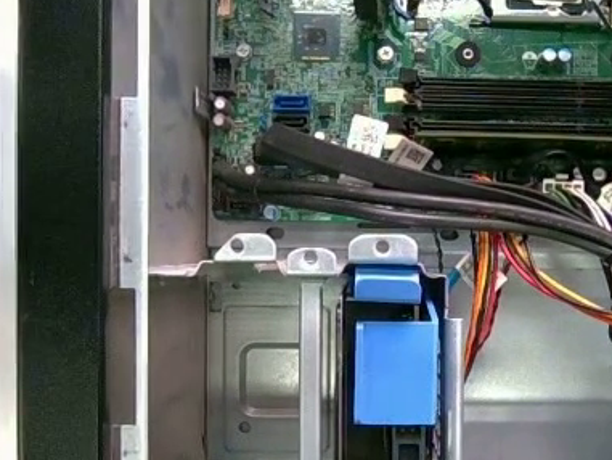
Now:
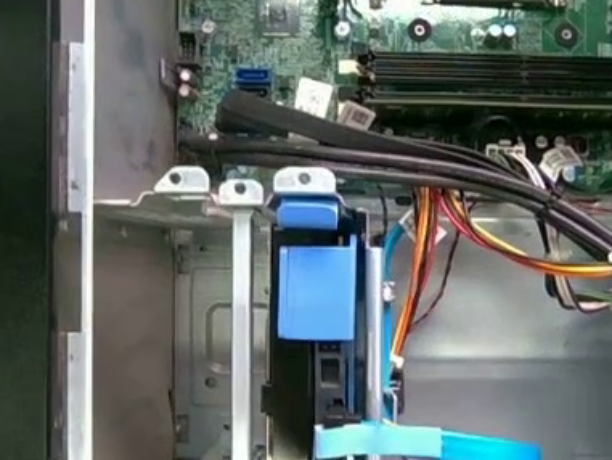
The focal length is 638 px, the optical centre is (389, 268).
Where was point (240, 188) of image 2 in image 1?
[310, 257]
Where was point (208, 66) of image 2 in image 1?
[242, 93]
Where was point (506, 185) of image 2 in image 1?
[574, 229]
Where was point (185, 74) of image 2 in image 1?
[220, 102]
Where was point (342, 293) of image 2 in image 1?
[424, 373]
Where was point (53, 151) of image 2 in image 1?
[106, 223]
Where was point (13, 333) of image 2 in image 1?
[62, 430]
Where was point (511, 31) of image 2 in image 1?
[566, 55]
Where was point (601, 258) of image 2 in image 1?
out of view
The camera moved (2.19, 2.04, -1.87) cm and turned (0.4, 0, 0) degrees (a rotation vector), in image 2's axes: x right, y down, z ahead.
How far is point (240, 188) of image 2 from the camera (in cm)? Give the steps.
Match in image 1: (310, 257)
Lens distortion: small
Corrected for the turn = (310, 257) rotated by (-0.4, 0, 0) degrees = (310, 261)
Parallax in y = 261 - 188 = 73 px
Pixels from centre = 261 - 268 = -7 px
Depth = (focal length · move down - pixels from centre · move ahead) / parallax = (638 · 2.04 - (-7) · (-1.87)) / 73 = (1301.52 - 13.09) / 73 = 1288.43 / 73 = 17.6 cm
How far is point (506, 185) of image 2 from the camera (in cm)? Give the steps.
Match in image 1: (574, 229)
Lens distortion: small
Corrected for the turn = (574, 229) rotated by (-0.4, 0, 0) degrees = (574, 233)
Parallax in x = 574 - 506 = 68 px
Pixels from centre = 574 - 389 = 185 px
Depth = (focal length · move right - pixels from centre · move ahead) / parallax = (638 · 2.19 - 185 · (-1.87)) / 68 = (1397.22 - (-345.95)) / 68 = 1743.17 / 68 = 25.6 cm
